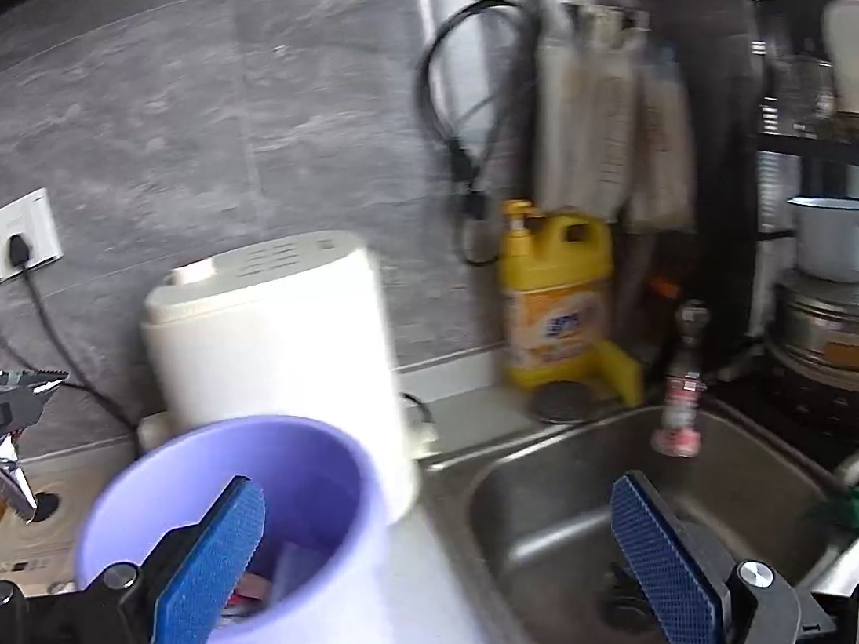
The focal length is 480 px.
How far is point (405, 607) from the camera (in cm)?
34.5
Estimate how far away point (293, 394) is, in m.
0.343
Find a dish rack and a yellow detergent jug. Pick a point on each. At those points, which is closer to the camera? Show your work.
Dish rack: at (825, 158), depth ~ 35.8 cm
Yellow detergent jug: at (555, 267), depth ~ 55.7 cm
Comparison: 35.8 < 55.7
Answer: dish rack
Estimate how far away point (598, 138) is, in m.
0.509
